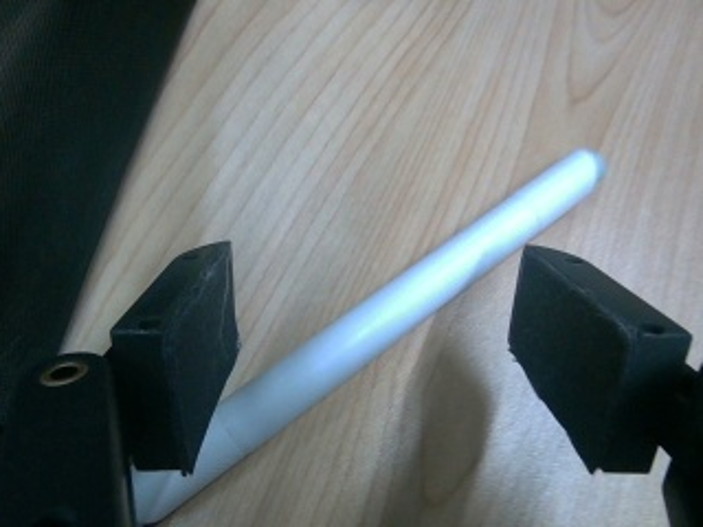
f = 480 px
Say whether the spot at (99, 240) sits closer to the lens than the spot at (635, 422) does. Write 1 for yes and 0 for no. Answer: 0
What's the straight distance from the spot at (343, 279) over to the white pen at (394, 319)? Answer: ~0.018 m
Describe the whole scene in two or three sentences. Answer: A slim white cylindrical stick, possibly a pen, lies diagonally on a light wood-grain surface. Two black gripper fingers reach in from the lower left and right, one on either side of it. A dark, black area fills the upper left corner, and the image is slightly blurry.
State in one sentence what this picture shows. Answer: A white, pen-like rod rests on a pale wood-grain surface between the two black jaws of a gripper.
What is the distance between the camera and the white pen at (394, 319)? Answer: 0.118 m, roughly.
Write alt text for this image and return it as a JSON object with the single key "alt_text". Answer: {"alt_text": "Close-up of black gripper jaws on either side of a white pen-like stick lying on a light wood-grain surface."}
How far away does the spot at (326, 34) sit from the point where this was shot? Answer: Estimated at 0.164 m.
